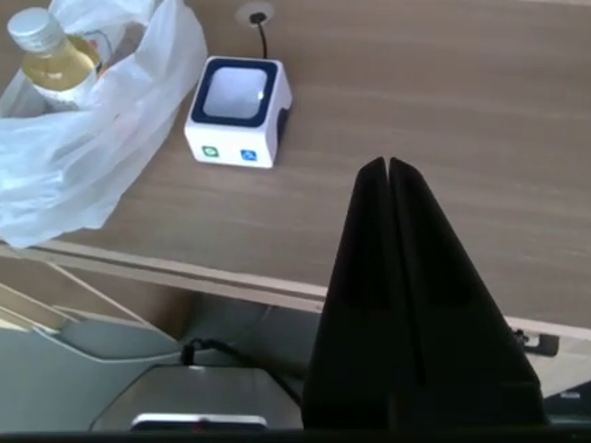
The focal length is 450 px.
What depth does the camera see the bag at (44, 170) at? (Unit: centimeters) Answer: 40.3 centimeters
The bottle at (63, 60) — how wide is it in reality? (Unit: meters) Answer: 0.061 meters
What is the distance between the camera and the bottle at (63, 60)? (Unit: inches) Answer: 16.6 inches
